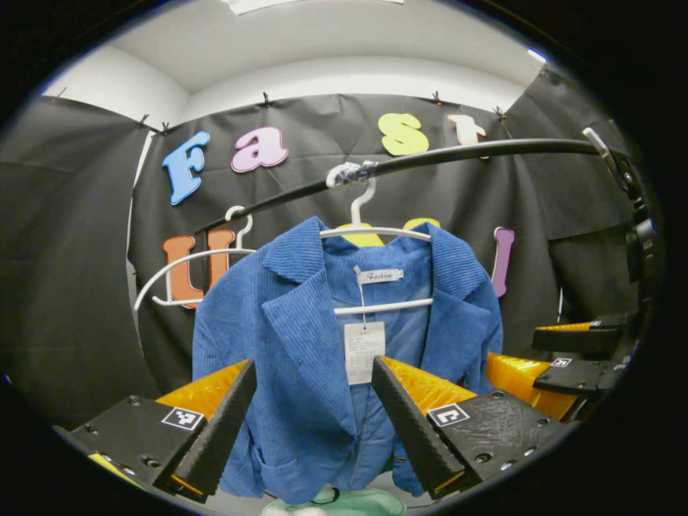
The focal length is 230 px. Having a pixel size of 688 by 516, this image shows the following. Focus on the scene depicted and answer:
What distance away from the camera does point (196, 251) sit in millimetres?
639

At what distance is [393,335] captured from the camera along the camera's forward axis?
0.798 feet

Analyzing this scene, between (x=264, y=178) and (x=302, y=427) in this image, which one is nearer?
(x=302, y=427)

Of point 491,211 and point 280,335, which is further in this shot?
point 491,211

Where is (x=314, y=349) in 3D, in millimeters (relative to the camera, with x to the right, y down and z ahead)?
(-23, 89, 182)

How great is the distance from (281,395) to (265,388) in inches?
0.72

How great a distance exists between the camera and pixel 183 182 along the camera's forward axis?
0.644 meters

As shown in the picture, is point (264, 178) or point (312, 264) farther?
point (264, 178)

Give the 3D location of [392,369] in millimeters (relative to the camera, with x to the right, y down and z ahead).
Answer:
(32, 78, 125)

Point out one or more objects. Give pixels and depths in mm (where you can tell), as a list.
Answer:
- blue jacket (302,343): 177 mm
- bare hanger (190,257)
- white hanger (357,228)

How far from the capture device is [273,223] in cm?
66.9

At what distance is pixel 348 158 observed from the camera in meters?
0.693

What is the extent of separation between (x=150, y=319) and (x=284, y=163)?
31.84 inches

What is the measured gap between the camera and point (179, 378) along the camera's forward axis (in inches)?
22.87

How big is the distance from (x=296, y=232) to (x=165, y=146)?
39.73 inches

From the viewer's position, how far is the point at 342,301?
24.4 cm

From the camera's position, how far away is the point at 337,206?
2.233 ft

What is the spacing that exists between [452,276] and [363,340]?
4.76 inches
